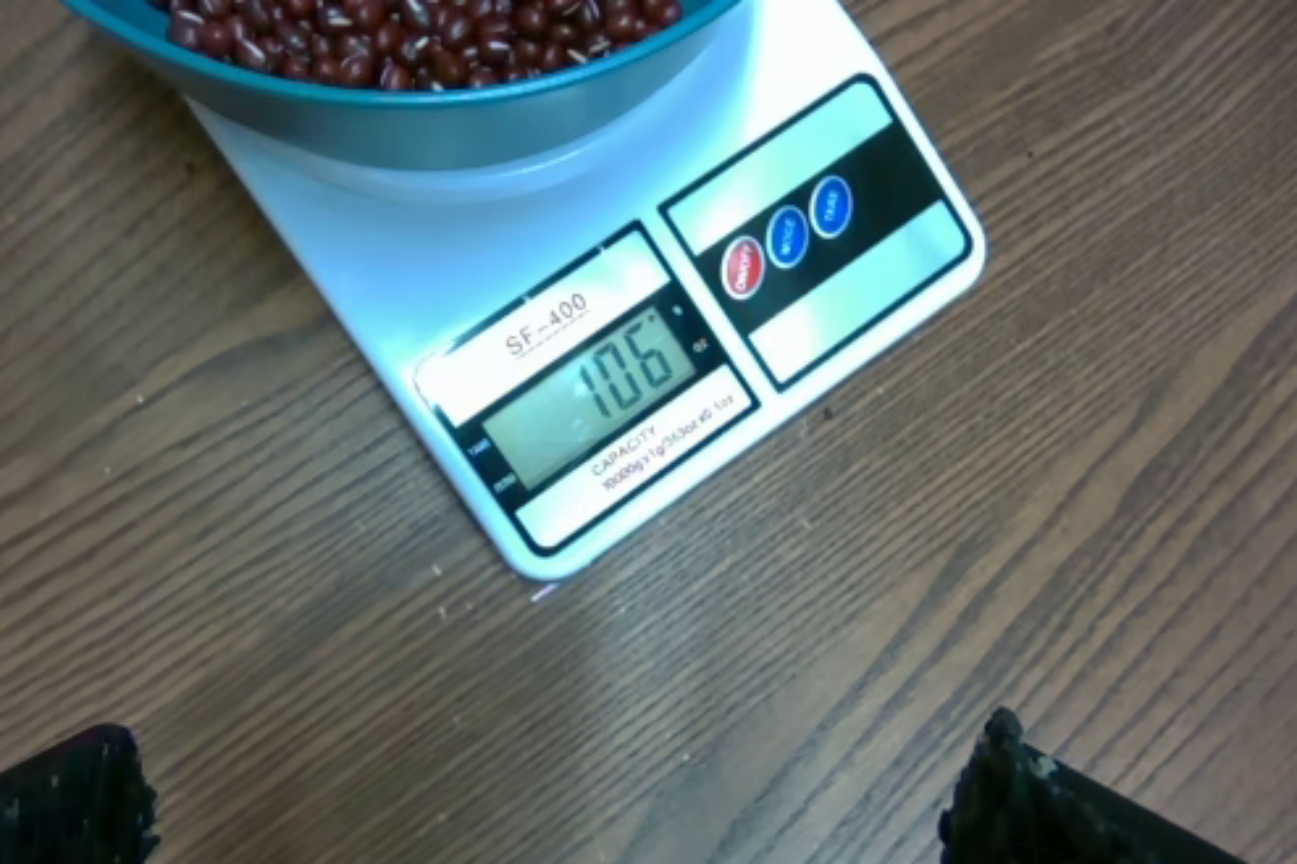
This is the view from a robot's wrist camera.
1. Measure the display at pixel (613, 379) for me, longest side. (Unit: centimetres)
5.1 cm.
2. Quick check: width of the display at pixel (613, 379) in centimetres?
2.1 cm.
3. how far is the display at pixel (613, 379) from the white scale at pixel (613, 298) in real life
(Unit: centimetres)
2.0 cm.
